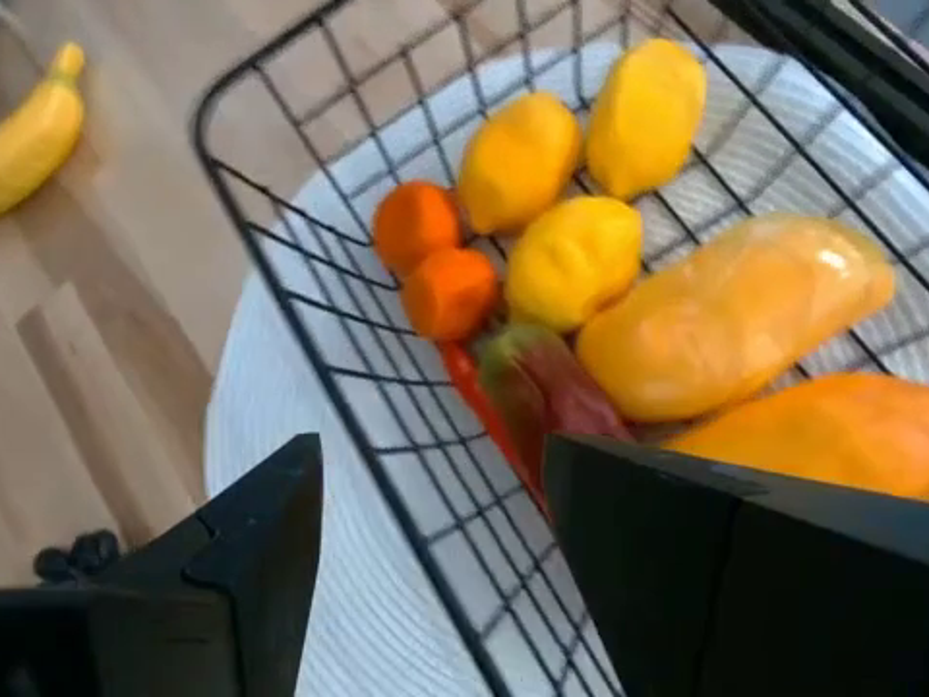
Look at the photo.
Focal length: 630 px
What's the distance to the red chili located at (469, 386) from the camera position (inches)? Roughly is fine. Answer in JSON.
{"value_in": 11}
Within 1.2 in, is the end effector aimed at the red chili located at (469, 386)? Answer in JSON.
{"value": false}
